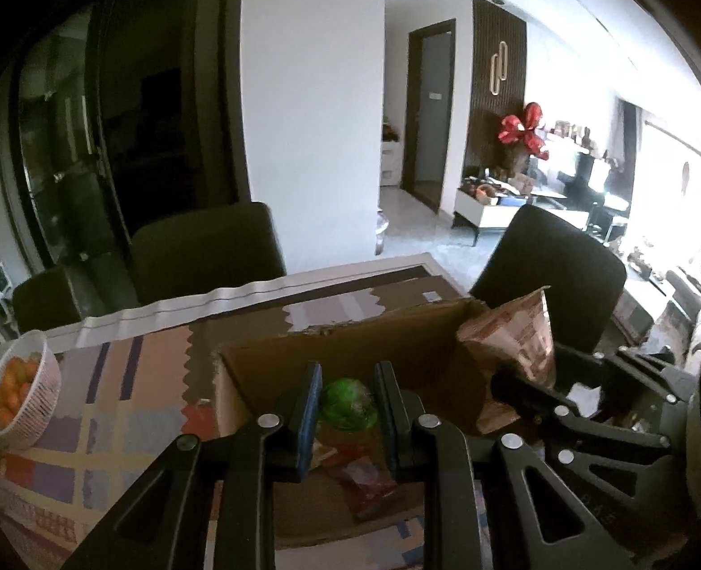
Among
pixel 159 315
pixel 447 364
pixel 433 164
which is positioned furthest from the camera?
pixel 433 164

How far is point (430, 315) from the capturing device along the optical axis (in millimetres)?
234

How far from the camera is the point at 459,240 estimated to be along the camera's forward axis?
7.569ft

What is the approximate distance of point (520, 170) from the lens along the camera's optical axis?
6.986 ft

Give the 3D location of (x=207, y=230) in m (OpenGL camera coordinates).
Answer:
(-0.322, 0.125, -0.556)

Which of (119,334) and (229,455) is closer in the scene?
(229,455)

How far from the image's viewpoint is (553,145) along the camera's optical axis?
2168 mm

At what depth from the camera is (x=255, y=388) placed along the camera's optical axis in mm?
224

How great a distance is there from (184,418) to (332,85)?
3.997 feet

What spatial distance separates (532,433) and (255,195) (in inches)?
48.65

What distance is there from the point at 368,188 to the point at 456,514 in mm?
1356

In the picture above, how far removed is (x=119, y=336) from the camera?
382 mm

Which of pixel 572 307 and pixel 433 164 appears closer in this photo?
pixel 572 307

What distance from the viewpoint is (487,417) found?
13.5 centimetres

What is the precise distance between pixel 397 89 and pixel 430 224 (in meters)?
1.923

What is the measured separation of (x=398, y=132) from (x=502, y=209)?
5.910 ft

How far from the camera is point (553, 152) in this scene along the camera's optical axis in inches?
89.60

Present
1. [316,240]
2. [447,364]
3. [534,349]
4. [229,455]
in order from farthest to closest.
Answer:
[316,240] > [447,364] > [534,349] > [229,455]

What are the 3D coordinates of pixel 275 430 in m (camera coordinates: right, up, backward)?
(-0.022, -0.042, -0.070)

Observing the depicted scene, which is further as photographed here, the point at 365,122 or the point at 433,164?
the point at 433,164

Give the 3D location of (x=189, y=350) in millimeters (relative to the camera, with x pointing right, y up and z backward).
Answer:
(-255, -101, -375)

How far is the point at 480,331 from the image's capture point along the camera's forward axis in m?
0.134

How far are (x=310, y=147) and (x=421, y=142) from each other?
2.465 m
